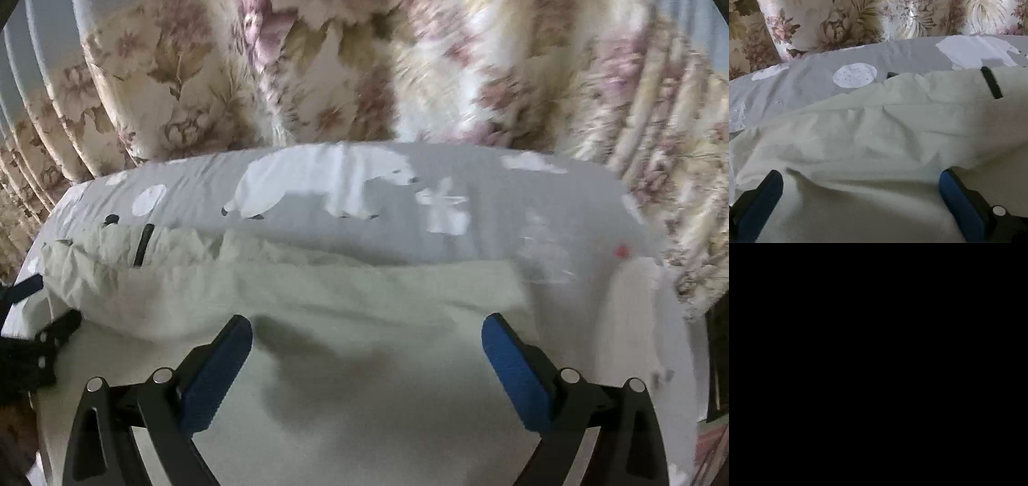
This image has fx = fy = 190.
closer one? point (x=803, y=33) / point (x=811, y=99)
Answer:
point (x=811, y=99)
Can you see whether point (x=842, y=198) or point (x=838, y=93) is farther from the camera?
Answer:
point (x=838, y=93)
Quick one: depth of point (x=769, y=25)?
Answer:
around 24.8 centimetres
How far would I have to move to get from point (x=769, y=25) to point (x=811, y=99) in a straight line?
Answer:
around 16.4 centimetres
How far does the camera sit from point (x=851, y=55)?
Answer:
around 28.1 centimetres
please estimate depth for point (x=765, y=11)
Answer:
around 22.6 centimetres
How far are point (x=765, y=11) and point (x=838, y=93) from each other?
Answer:
around 19.0 centimetres
